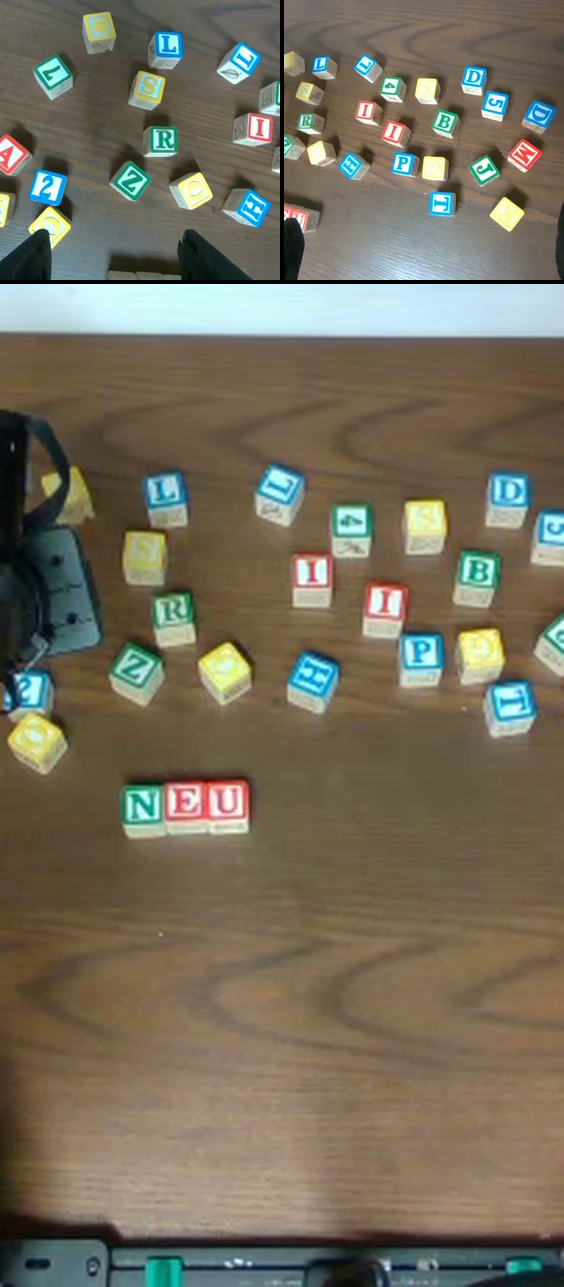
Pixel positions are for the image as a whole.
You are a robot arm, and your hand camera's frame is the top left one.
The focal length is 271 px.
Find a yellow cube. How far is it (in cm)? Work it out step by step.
Position in the image: (189, 190)
Endpoints: (183, 176), (198, 206)
Span in the image = √((198 - 183)² + (206 - 176)²) = 34 px
Actual span ≈ 3.5 cm
Depth = focal length · actual span / span in the image = 271 · 3.5 / 34 = 27.9 cm
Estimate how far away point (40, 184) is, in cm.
25.7
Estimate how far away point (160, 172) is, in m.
0.306
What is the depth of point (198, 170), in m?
0.313
